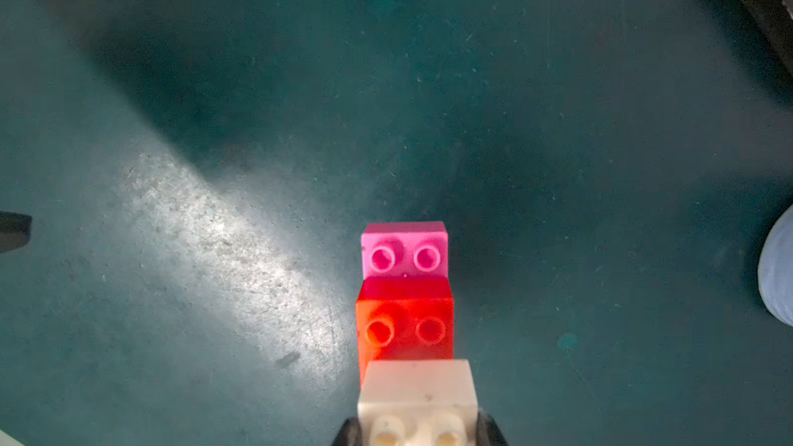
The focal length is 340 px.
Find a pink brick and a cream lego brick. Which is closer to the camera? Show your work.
Pink brick: at (403, 248), depth ≈ 12.0 cm
Cream lego brick: at (417, 401), depth ≈ 8.7 cm
Comparison: 8.7 < 12.0
Answer: cream lego brick
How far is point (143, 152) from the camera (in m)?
0.21
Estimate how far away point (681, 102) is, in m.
0.21
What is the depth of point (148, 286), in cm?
22.6
